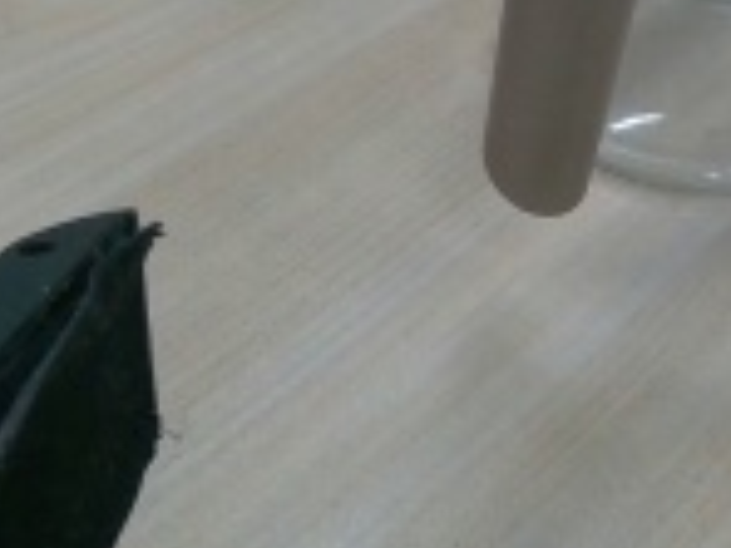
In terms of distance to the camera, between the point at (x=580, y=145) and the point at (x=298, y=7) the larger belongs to the point at (x=298, y=7).
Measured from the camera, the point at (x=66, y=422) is 8.2 centimeters away.
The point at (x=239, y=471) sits 15.9 centimeters from the camera.
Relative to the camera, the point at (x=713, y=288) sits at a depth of 17.8 centimeters.
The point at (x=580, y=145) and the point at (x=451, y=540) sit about 5.8 centimeters from each other.
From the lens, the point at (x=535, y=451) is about 16.0 centimeters away.
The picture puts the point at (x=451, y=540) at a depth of 15.2 centimeters.
